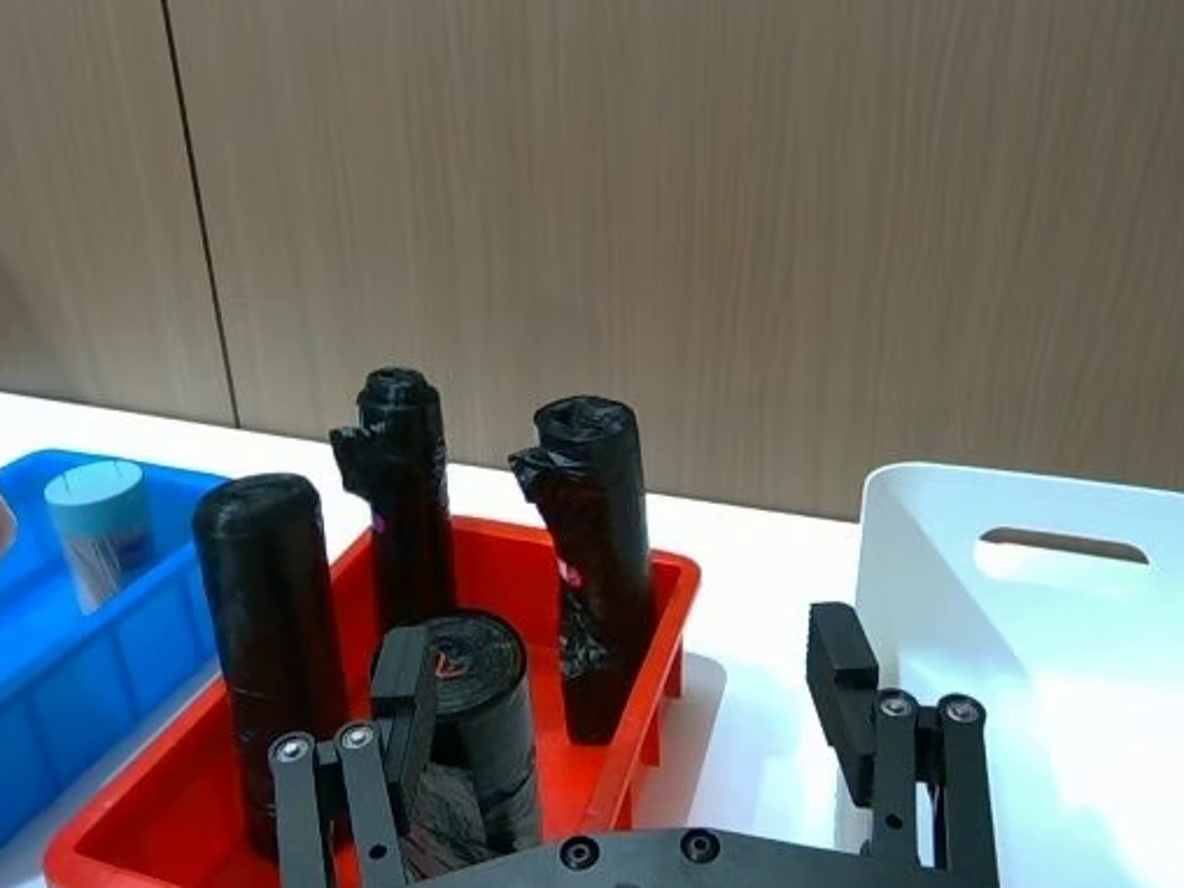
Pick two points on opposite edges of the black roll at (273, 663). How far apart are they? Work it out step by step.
True size ≈ 4.2 cm
Edge pixels: (223, 671), (338, 654)
Size in the image = √((338 − 223)² + (671 − 654)²) = 116 px
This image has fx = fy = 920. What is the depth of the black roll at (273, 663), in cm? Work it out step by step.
Distance = focal length × true size ÷ size in the image = 920 × 4.2 ÷ 116 = 33.3 cm
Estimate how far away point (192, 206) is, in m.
0.692
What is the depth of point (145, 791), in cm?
33.1
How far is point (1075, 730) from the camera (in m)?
0.435
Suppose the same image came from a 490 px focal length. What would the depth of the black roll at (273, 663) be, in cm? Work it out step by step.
Distance = focal length × true size ÷ size in the image = 490 × 4.2 ÷ 116 = 17.7 cm
